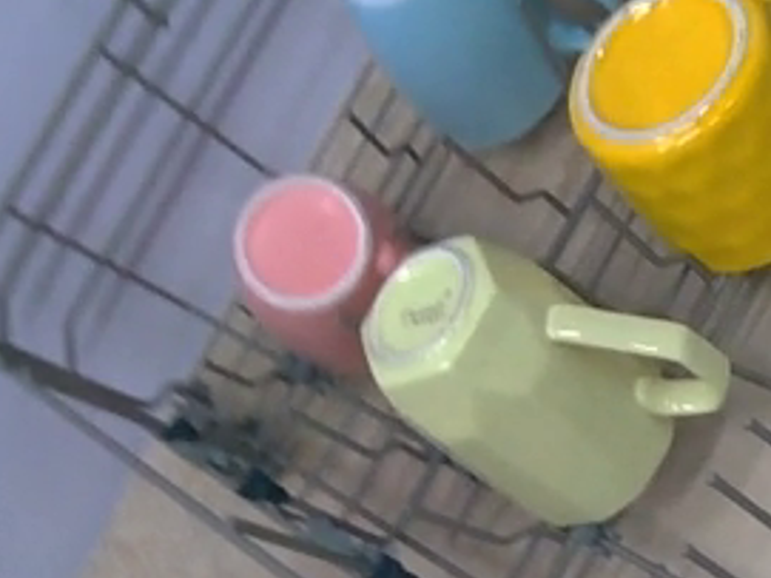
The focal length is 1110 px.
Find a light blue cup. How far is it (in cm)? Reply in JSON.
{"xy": [450, 1], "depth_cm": 46.7}
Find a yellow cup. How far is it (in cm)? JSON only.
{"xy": [706, 115], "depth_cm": 38.8}
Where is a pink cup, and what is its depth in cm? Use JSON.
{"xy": [308, 257], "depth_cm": 45.8}
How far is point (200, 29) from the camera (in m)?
0.566
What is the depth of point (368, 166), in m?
0.623
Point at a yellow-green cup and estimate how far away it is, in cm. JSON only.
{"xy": [522, 371], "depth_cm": 38.7}
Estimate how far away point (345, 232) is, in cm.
45.8
